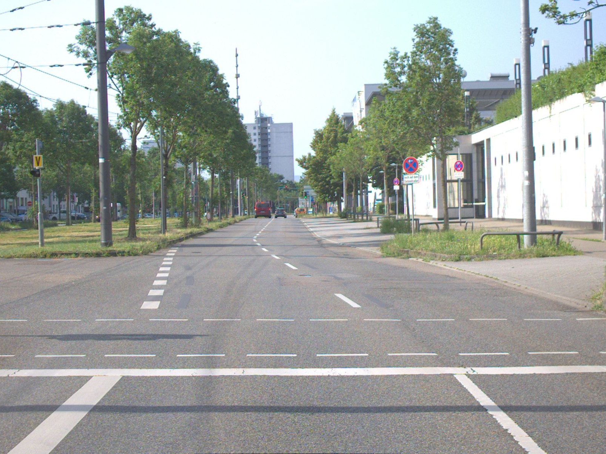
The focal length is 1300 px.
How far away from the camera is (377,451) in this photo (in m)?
8.11

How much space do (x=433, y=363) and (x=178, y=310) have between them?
7221 mm

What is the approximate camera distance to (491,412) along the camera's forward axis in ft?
31.6

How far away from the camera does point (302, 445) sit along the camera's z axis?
8.26m

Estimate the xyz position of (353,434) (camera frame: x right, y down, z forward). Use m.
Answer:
(0.34, 1.38, 8.69)

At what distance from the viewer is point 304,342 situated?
575 inches

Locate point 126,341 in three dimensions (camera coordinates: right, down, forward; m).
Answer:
(-1.98, 1.28, 14.55)

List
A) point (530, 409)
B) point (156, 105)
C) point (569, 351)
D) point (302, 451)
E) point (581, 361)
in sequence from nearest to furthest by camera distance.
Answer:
point (302, 451), point (530, 409), point (581, 361), point (569, 351), point (156, 105)

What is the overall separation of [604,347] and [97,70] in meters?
36.3

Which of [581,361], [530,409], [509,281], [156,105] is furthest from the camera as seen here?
[156,105]

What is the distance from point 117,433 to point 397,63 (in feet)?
138

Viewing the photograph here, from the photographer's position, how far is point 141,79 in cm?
5096

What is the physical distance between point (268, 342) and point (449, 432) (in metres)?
5.96

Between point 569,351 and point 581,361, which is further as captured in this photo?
point 569,351

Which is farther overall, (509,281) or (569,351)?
(509,281)

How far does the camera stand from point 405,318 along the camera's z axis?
17861 millimetres

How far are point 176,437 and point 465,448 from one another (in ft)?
6.18

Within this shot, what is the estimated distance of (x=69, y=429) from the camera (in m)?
8.82

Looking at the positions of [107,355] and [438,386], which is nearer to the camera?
[438,386]

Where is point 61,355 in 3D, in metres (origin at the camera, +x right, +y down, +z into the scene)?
(-2.46, 1.31, 13.22)

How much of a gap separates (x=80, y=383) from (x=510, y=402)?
370 cm

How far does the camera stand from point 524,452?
805 cm

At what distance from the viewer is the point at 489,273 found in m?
29.1
